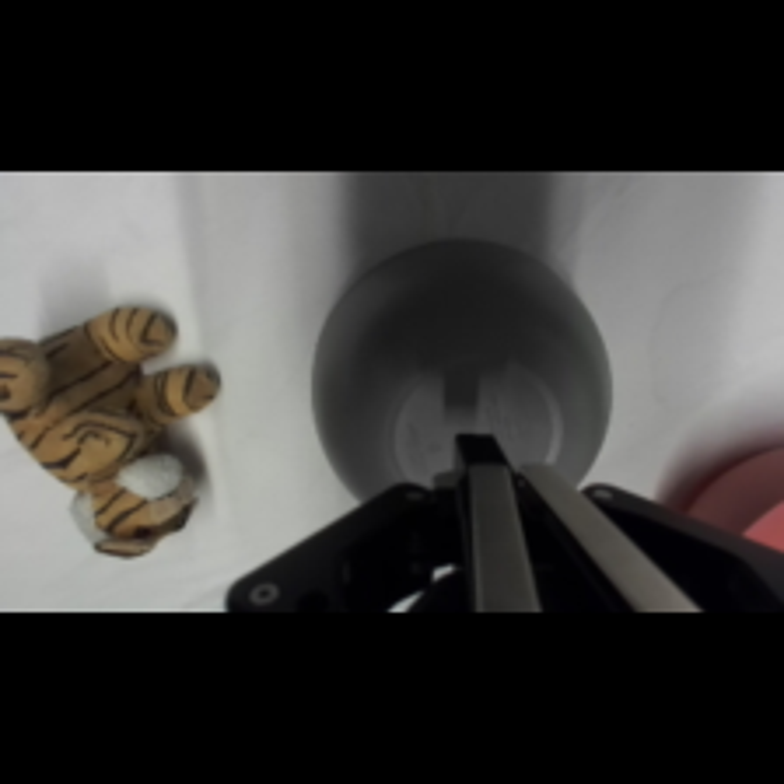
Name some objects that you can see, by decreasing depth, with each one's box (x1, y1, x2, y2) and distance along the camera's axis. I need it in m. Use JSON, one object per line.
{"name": "pink bowl", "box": [686, 448, 784, 553], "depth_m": 0.239}
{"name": "tiger plush toy", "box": [0, 308, 220, 556], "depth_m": 0.214}
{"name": "gray bowl", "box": [315, 242, 612, 500], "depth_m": 0.195}

